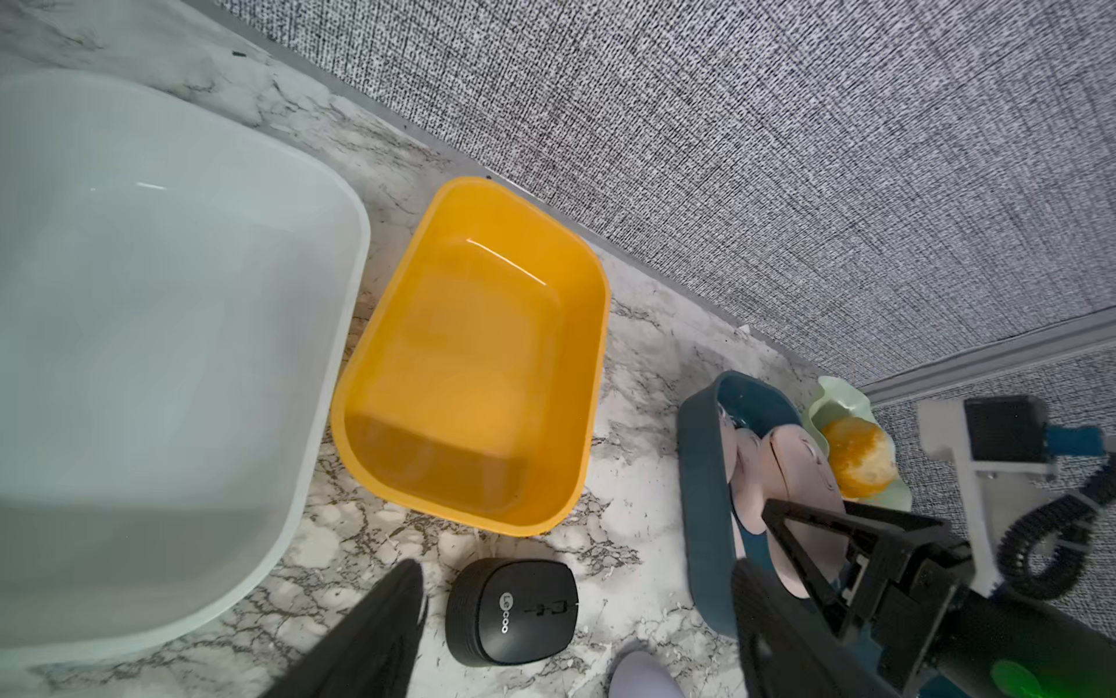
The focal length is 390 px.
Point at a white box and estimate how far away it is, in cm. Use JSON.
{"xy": [181, 302], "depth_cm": 23.2}
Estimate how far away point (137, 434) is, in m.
0.204
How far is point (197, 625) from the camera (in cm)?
15.2
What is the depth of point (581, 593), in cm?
30.5
